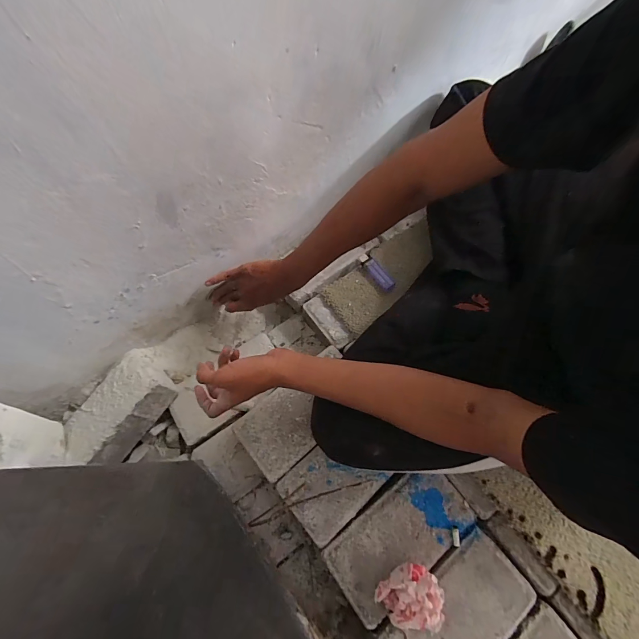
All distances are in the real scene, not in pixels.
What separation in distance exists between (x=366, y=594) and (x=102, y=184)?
58.1cm

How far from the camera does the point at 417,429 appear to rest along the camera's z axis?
1.240 ft

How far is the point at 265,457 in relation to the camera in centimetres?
48.3

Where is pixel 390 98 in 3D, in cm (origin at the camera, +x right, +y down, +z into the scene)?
(11.2, -35.0, 52.2)

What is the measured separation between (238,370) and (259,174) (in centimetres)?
27.8

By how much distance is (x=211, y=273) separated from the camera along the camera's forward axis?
553 millimetres

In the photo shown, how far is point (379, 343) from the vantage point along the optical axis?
497 millimetres

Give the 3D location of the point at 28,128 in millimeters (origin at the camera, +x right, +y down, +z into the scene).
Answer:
(-246, -162, 279)

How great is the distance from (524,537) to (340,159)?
628 millimetres

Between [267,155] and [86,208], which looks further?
[267,155]

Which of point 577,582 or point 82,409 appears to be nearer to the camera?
point 577,582

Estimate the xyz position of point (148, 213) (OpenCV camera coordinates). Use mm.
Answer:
(-210, -131, 405)

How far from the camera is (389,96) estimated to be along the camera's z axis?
517 millimetres

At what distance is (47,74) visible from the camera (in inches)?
10.29

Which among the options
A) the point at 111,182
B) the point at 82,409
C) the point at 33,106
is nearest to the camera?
the point at 33,106

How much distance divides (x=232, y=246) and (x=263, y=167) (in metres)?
0.140

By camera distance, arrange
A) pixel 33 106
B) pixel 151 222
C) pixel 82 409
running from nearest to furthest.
pixel 33 106 < pixel 151 222 < pixel 82 409

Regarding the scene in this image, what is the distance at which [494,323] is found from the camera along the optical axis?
459 millimetres

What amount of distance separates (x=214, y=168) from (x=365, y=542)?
0.531 metres

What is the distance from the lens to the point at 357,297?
0.584 meters

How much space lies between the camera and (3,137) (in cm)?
27.4

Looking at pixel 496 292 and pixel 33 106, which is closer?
pixel 33 106

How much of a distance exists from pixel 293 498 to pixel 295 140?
50.3 centimetres
